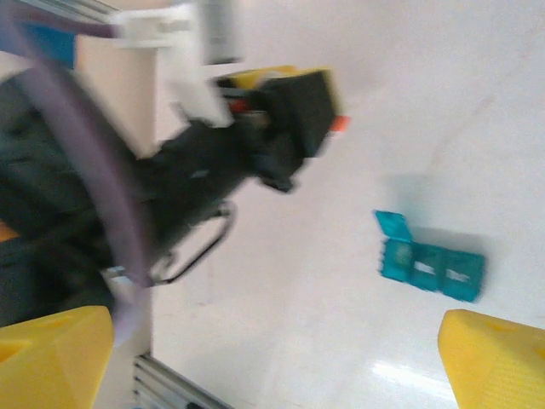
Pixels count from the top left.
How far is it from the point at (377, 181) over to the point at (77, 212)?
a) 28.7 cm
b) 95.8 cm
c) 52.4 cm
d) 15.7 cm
a) 28.7 cm
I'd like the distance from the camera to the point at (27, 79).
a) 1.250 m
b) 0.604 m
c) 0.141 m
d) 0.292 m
c) 0.141 m
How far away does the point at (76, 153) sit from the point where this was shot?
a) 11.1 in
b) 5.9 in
b) 5.9 in
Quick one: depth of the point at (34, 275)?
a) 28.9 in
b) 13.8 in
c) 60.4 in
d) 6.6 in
d) 6.6 in
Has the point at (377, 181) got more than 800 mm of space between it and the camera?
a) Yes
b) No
b) No
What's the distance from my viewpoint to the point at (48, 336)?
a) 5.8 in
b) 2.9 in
b) 2.9 in
